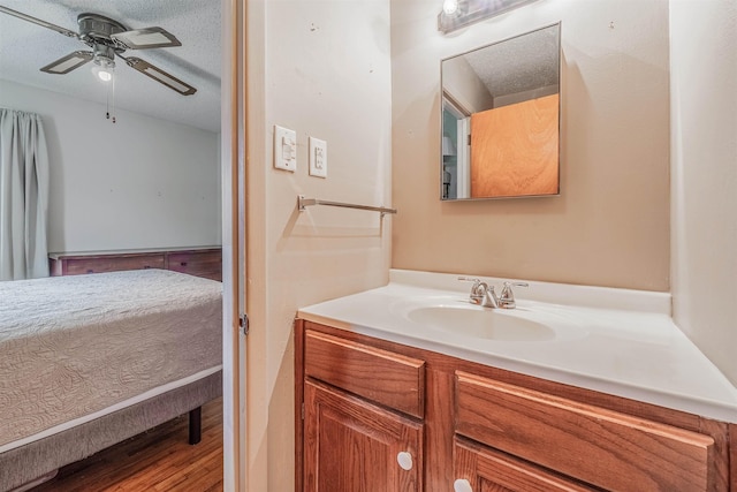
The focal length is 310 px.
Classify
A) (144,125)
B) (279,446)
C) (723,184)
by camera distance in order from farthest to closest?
1. (144,125)
2. (279,446)
3. (723,184)

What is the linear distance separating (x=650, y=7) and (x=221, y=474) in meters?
2.25

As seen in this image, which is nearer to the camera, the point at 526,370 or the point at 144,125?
the point at 526,370

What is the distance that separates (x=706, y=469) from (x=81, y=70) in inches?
145

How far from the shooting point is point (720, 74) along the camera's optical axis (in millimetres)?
538

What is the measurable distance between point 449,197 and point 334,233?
0.49 m

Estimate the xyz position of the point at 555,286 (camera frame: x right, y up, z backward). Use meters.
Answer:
(0.61, -0.13, -1.00)

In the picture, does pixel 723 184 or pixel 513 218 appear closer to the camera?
pixel 723 184

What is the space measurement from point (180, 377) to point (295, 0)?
1.56 meters

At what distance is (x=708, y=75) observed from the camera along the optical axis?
59 cm

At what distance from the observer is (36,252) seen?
2.66 meters

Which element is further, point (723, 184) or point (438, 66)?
point (438, 66)

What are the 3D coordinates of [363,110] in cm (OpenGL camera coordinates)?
(-2, 52, -119)

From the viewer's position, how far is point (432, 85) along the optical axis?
1.25m

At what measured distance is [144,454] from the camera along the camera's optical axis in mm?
1448

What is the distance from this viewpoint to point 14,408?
3.30ft

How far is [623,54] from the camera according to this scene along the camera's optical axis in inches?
35.9

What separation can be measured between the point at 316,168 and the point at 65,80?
9.95ft

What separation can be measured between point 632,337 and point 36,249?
3986 millimetres

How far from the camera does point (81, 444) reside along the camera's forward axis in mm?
1151

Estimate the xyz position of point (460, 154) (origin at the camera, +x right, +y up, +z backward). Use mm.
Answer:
(353, 350, -1190)

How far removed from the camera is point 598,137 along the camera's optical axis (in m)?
0.95

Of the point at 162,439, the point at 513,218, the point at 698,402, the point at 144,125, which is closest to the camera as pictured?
the point at 698,402
